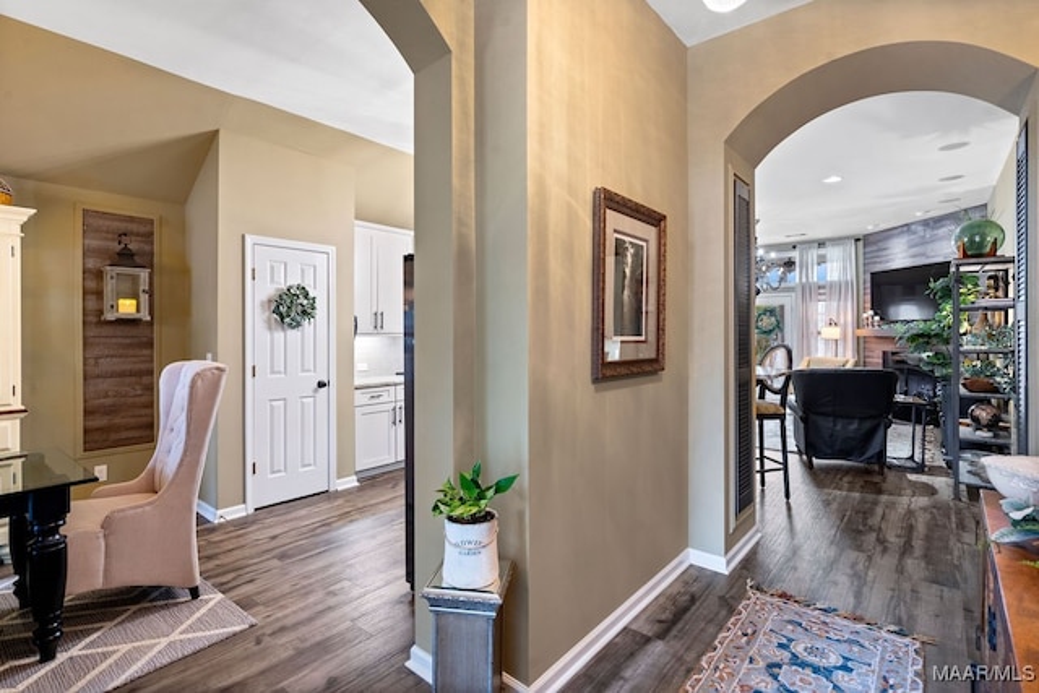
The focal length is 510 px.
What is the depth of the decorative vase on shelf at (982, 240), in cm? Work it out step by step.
Edges: (953, 237), (1005, 237)
Actual span: about 33.9 cm
Apparent span = 1005 - 953 = 52 px
Depth = focal length * actual span / apparent span = 510 * 33.9 / 52 = 332.5 cm
